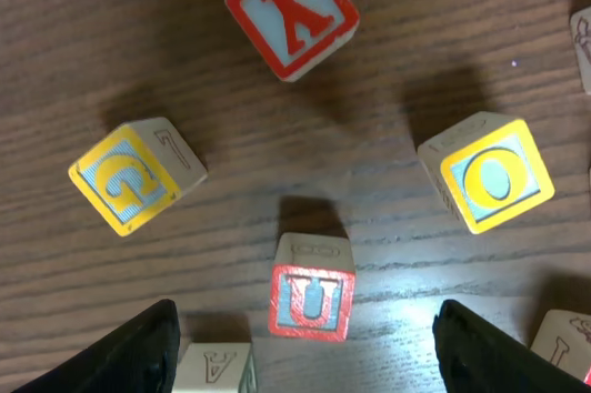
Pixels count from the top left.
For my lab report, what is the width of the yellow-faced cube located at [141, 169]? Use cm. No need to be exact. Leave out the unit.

4

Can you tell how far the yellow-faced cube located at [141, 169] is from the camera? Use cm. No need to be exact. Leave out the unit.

12

